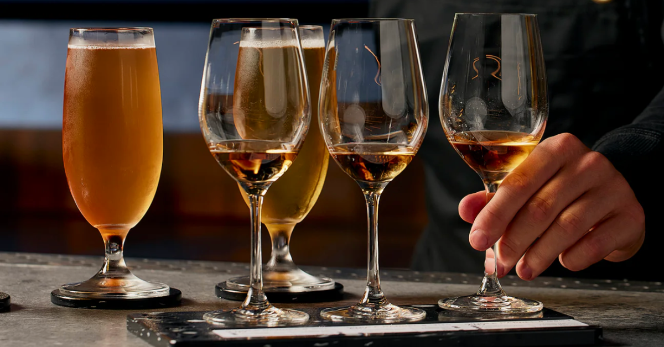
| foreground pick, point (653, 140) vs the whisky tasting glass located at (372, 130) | whisky tasting glass located at (372, 130) |
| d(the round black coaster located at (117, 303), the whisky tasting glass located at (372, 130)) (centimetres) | 25.7 |
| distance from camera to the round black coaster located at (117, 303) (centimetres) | 103.4 |
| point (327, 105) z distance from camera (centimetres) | 92.9 |
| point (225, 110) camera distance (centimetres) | 91.5 |
